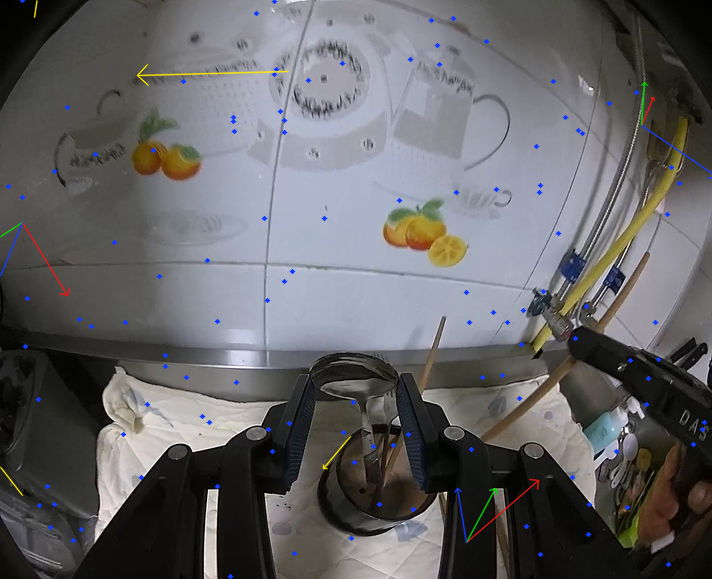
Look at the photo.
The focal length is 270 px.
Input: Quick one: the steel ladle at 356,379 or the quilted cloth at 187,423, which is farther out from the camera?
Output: the quilted cloth
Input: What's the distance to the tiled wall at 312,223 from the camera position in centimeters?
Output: about 22.3 cm
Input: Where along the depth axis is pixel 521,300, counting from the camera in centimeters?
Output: about 35.4 cm
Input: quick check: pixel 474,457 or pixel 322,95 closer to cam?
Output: pixel 474,457
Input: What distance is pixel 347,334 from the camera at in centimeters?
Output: about 31.5 cm
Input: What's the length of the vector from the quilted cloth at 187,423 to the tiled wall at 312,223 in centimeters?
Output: about 30.0 cm
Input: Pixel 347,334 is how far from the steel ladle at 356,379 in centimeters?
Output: about 18.7 cm
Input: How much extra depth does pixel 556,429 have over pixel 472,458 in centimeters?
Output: about 33.2 cm
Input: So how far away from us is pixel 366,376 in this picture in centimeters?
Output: about 12.9 cm
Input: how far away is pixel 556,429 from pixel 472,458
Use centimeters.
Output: about 52.7 cm
